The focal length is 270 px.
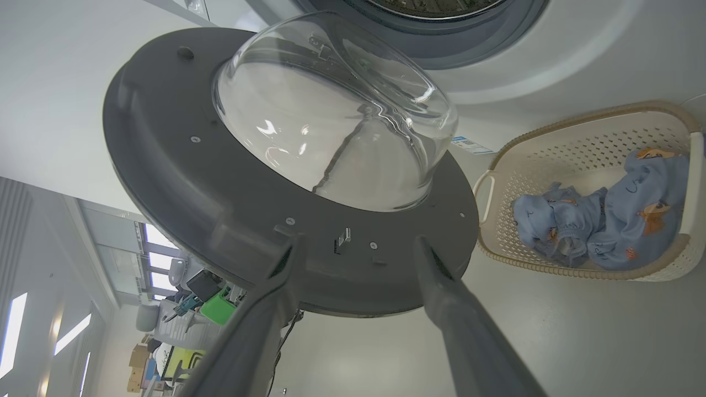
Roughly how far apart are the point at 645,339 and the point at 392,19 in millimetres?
581

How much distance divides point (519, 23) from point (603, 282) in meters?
0.386

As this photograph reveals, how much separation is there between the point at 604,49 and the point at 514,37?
88mm

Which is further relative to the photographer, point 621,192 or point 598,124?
point 598,124

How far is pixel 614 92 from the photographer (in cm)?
31.3

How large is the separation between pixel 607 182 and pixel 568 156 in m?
0.072

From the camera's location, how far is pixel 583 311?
40.7 centimetres

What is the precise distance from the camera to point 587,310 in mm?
403

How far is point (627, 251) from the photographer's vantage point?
0.320m

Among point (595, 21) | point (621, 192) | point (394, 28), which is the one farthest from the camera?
point (394, 28)

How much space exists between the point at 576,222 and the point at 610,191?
60mm

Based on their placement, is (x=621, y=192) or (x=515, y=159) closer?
(x=621, y=192)

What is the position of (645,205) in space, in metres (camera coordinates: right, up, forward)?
(0.328, -0.007, 0.293)

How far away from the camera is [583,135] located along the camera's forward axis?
0.395 metres

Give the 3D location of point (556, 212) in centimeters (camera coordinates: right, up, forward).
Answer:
(29.6, -2.0, 39.2)

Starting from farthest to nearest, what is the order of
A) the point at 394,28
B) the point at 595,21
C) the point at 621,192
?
the point at 394,28 → the point at 621,192 → the point at 595,21

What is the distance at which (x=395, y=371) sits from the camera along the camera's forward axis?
0.655m

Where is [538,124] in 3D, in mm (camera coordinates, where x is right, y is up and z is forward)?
(310, 124, 451)

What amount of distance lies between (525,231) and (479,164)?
1.050 ft

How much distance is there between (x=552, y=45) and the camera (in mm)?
299

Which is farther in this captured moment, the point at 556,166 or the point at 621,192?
the point at 556,166

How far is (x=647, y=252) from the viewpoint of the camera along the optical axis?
0.302 meters

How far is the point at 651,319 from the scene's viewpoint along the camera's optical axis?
0.334 meters
